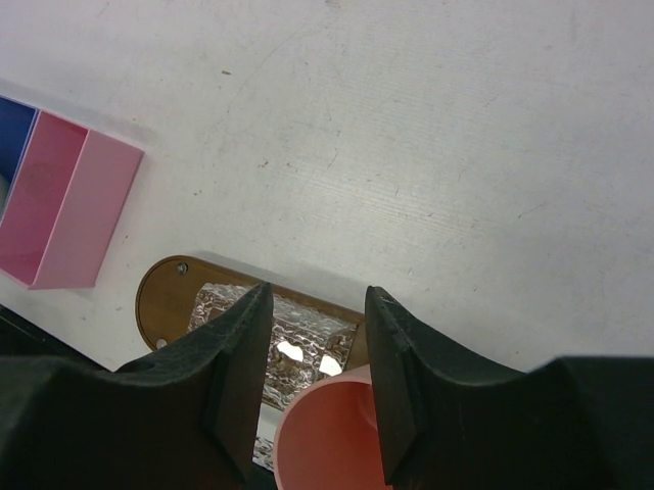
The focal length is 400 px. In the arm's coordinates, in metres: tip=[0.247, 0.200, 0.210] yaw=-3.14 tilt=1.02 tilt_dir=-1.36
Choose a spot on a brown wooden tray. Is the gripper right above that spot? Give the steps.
Brown wooden tray: at (169, 288)
Where the gripper would land: (397, 291)
Gap right in the image ≈ -0.217 m
Gap up in the image ≈ 0.001 m
Image right, in the arm's axes = (cos(yaw), sin(yaw)) = (cos(-3.14), sin(-3.14)) = (-1.000, -0.002)
Image up, in the arm's axes = (-sin(yaw), cos(yaw)) = (0.002, -1.000)
Move = gap right * image right + gap up * image up = -0.217 * (-1.000, -0.002) + 0.001 * (0.002, -1.000) = (0.217, -0.001) m
Target = tip + move = (0.247, 0.200) + (0.217, -0.001) = (0.464, 0.199) m
Length of the move = sqrt(0.217^2 + (-0.001)^2) = 0.217 m
Lined up (within 0.02 m)? 0.217 >= 0.02, so no
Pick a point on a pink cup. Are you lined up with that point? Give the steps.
Pink cup: at (325, 449)
Where the gripper would land: (397, 291)
Gap right in the image ≈ -0.029 m
Gap up in the image ≈ -0.096 m
Image right, in the arm's axes = (cos(yaw), sin(yaw)) = (cos(-3.14), sin(-3.14)) = (-1.000, -0.002)
Image up, in the arm's axes = (-sin(yaw), cos(yaw)) = (0.002, -1.000)
Move = gap right * image right + gap up * image up = -0.029 * (-1.000, -0.002) + (-0.096) * (0.002, -1.000) = (0.029, 0.096) m
Target = tip + move = (0.247, 0.200) + (0.029, 0.096) = (0.276, 0.296) m
Length of the move = sqrt(0.029^2 + 0.096^2) = 0.100 m
Lined up (within 0.02 m)? 0.100 >= 0.02, so no
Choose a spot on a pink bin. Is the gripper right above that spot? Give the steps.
Pink bin: at (76, 173)
Where the gripper would land: (397, 291)
Gap right in the image ≈ -0.290 m
Gap up in the image ≈ 0.109 m
Image right, in the arm's axes = (cos(yaw), sin(yaw)) = (cos(-3.14), sin(-3.14)) = (-1.000, -0.002)
Image up, in the arm's axes = (-sin(yaw), cos(yaw)) = (0.002, -1.000)
Move = gap right * image right + gap up * image up = -0.290 * (-1.000, -0.002) + 0.109 * (0.002, -1.000) = (0.290, -0.108) m
Target = tip + move = (0.247, 0.200) + (0.290, -0.108) = (0.537, 0.092) m
Length of the move = sqrt(0.290^2 + (-0.108)^2) = 0.309 m
Lined up (within 0.02 m)? 0.309 >= 0.02, so no
